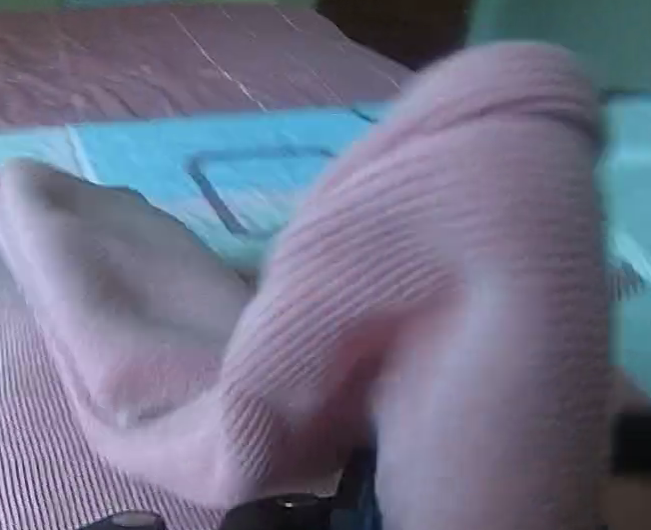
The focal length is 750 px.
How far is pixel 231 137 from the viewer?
49.2 centimetres

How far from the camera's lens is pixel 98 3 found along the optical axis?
2.233 m

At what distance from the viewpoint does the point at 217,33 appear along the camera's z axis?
1.603m

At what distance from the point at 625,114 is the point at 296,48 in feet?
3.214

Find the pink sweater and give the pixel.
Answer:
(432, 314)

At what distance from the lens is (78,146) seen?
0.448 metres

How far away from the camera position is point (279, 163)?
0.467m

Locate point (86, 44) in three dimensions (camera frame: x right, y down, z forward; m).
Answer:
(-0.506, -0.456, 1.453)

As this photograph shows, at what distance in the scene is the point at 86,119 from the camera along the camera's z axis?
107.8 cm

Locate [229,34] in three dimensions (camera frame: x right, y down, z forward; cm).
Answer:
(-22.1, -50.9, 159.5)

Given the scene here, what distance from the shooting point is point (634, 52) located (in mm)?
2691

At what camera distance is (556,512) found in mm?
70

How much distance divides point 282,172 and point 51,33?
4.198ft
